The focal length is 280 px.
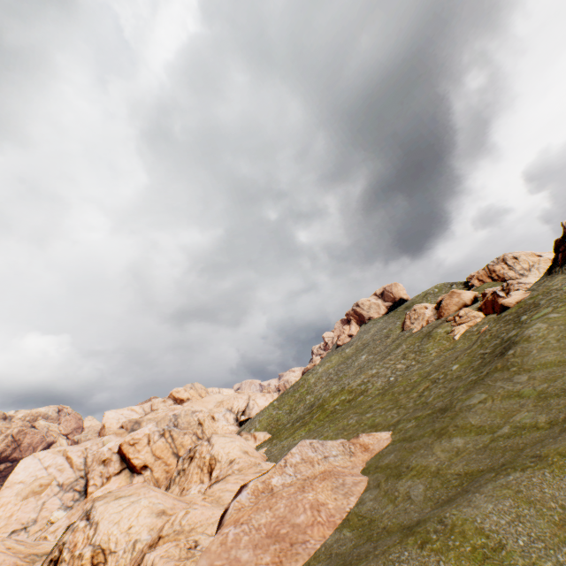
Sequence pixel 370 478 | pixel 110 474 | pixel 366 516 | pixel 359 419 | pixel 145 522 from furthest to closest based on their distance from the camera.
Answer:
pixel 110 474
pixel 359 419
pixel 145 522
pixel 370 478
pixel 366 516

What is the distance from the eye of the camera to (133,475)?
64938 millimetres

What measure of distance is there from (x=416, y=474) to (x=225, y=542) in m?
7.26

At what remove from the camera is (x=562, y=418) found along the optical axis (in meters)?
9.04

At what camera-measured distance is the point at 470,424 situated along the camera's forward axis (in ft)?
40.6

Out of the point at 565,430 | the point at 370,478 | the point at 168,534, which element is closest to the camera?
the point at 565,430

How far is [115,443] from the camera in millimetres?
71375

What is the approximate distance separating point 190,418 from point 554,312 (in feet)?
250

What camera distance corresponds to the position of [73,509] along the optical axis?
57656mm

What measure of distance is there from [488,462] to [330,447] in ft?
35.3

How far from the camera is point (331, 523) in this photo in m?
10.3

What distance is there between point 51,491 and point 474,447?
3611 inches

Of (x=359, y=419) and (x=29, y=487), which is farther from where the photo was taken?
(x=29, y=487)

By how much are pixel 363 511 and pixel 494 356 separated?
53.6 feet

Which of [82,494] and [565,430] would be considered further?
[82,494]

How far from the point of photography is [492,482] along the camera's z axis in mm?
6562

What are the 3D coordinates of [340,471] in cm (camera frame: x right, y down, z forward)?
(299, 976, 1462)

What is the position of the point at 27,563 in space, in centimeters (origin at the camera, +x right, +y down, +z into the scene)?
(-2751, 3028, 3052)

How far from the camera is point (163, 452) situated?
218 ft

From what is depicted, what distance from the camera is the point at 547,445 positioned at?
23.6 ft

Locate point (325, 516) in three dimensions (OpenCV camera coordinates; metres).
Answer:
(1.62, 8.79, 10.68)

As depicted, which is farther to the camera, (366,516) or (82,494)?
(82,494)

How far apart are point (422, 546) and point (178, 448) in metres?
76.3
